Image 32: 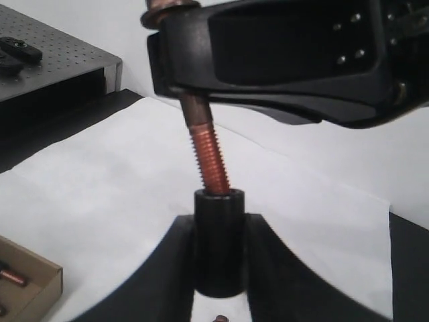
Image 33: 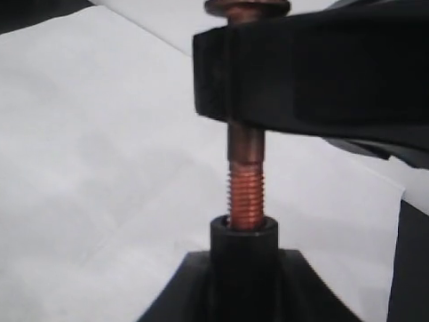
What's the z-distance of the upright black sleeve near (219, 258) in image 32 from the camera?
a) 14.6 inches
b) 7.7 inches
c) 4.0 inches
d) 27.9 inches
c
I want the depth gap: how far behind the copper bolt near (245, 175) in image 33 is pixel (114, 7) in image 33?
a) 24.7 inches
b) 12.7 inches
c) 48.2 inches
a
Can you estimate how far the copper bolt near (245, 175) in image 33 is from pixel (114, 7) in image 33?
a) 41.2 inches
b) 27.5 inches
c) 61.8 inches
b
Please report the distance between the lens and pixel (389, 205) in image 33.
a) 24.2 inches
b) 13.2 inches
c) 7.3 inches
a
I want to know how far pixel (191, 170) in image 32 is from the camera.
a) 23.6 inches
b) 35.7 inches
a
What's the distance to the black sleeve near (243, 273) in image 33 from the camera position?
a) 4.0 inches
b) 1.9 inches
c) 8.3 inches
a
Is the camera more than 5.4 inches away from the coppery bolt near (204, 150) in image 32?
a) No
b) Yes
a
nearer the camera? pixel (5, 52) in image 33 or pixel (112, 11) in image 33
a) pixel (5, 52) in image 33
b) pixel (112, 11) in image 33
a
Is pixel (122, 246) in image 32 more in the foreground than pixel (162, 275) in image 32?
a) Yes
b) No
b
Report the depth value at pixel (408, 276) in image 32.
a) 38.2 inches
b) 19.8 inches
b
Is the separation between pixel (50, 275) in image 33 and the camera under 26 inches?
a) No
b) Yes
b
